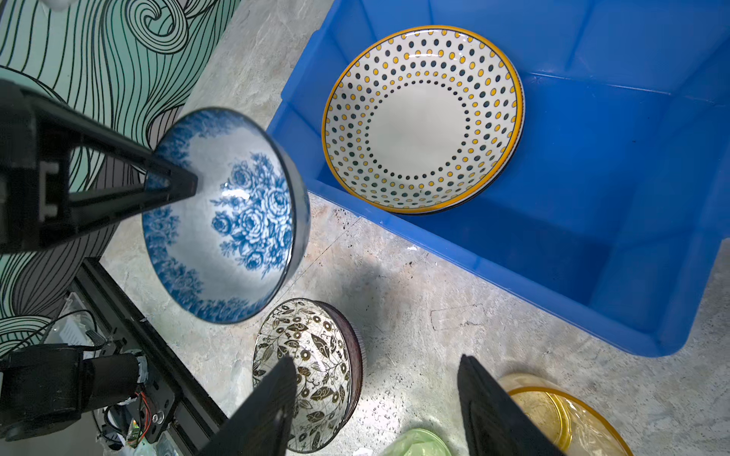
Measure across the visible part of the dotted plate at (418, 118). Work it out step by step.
Actual span ≈ 20.6 cm
Edge pixels: (339, 78), (509, 160)
Span in pixels = √((509 - 339)² + (160 - 78)²) = 189 px
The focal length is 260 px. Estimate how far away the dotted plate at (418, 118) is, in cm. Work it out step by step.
Depth = focal length × actual span / span in pixels = 260 × 20.6 / 189 = 28.3 cm
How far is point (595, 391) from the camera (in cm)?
21.4
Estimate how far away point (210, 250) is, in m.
0.190
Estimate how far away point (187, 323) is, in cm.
39.5
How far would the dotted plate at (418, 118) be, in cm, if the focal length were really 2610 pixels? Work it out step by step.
Depth = focal length × actual span / span in pixels = 2610 × 20.6 / 189 = 284.5 cm
